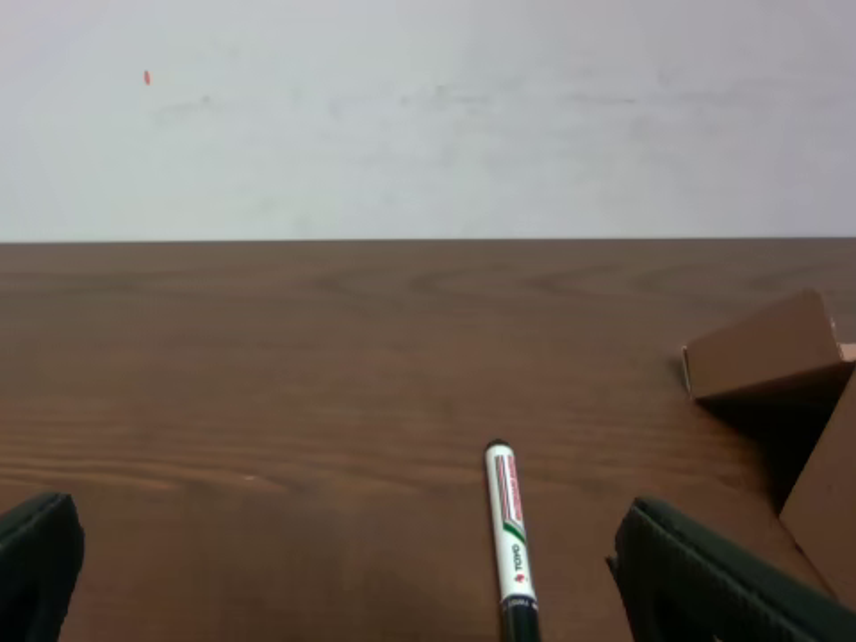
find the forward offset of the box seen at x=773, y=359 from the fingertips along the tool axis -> 19.1 cm
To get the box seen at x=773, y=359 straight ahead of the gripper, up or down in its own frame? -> down
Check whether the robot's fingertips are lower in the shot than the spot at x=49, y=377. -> yes
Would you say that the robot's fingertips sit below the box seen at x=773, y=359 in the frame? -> yes
